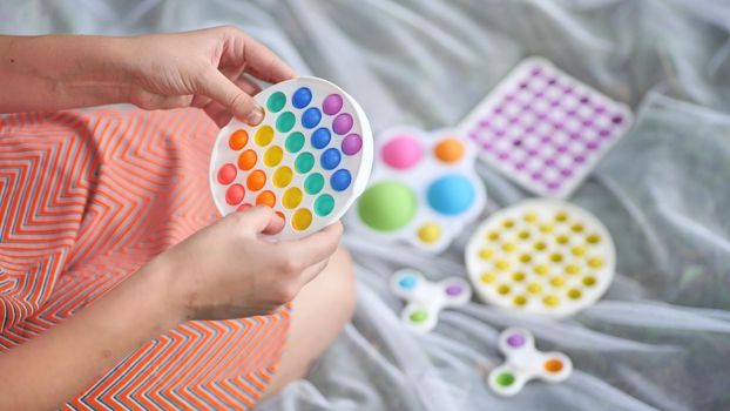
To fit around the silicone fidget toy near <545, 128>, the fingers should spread 12.5 cm.
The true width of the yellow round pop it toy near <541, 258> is 12.6 cm.
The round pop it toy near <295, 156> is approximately 12.0 cm in width.
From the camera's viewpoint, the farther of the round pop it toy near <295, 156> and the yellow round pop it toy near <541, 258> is the yellow round pop it toy.
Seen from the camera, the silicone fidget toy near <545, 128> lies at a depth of 113.8 cm.
